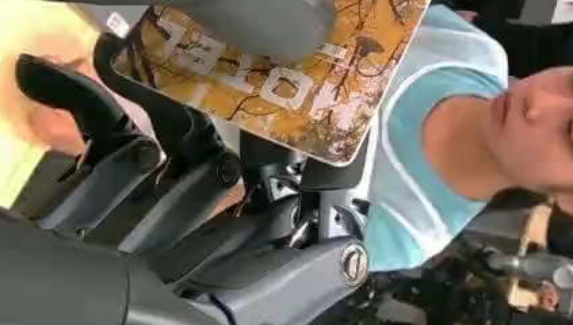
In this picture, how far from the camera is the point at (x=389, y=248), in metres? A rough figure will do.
About 0.77 metres
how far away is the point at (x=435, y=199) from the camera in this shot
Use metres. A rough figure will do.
About 0.77 metres
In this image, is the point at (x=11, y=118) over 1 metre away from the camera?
No
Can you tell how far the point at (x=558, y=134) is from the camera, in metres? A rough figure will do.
About 0.61 metres
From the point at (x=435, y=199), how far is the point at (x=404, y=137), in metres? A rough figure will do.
About 0.09 metres
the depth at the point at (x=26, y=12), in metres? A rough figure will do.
About 0.54 metres
